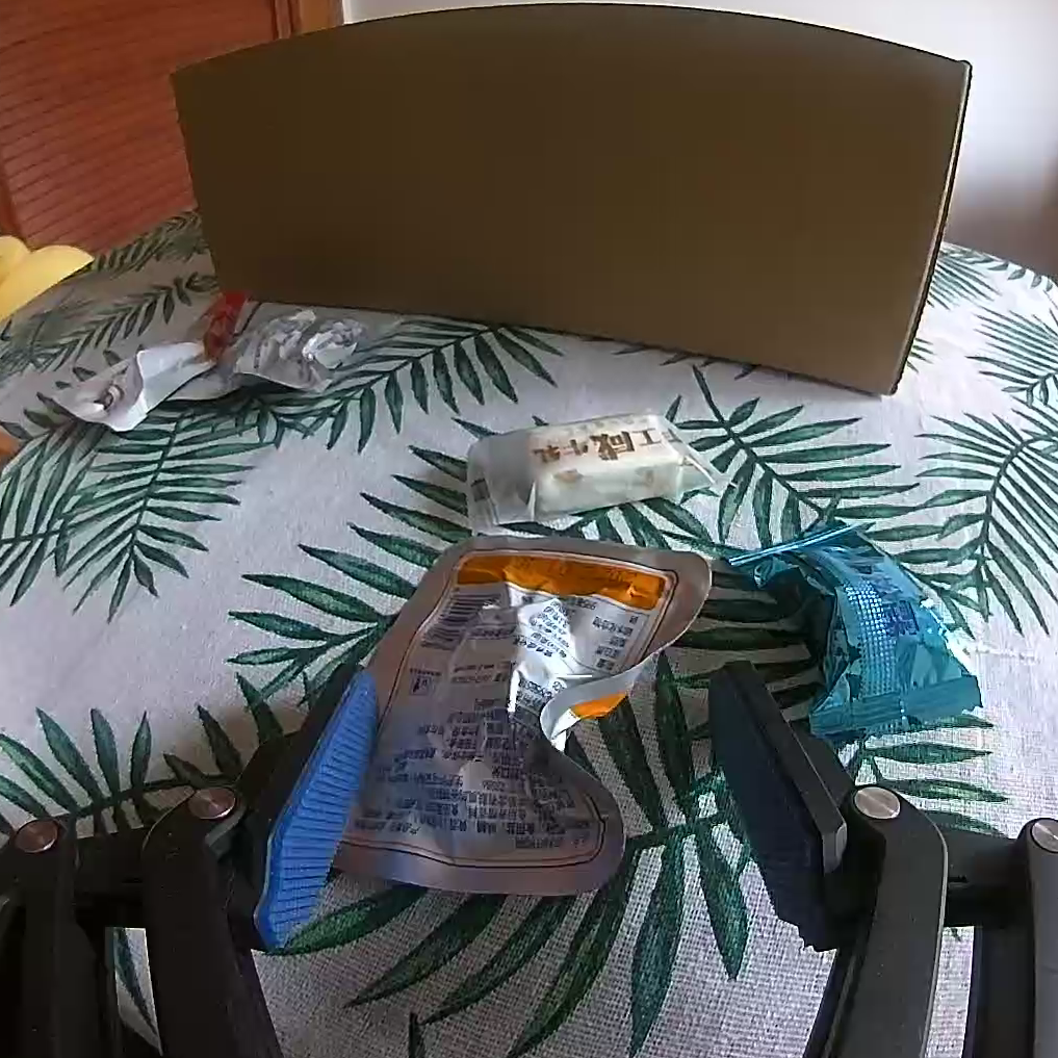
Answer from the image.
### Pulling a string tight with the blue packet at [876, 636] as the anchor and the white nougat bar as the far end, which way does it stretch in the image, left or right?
left

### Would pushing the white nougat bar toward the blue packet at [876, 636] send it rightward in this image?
yes

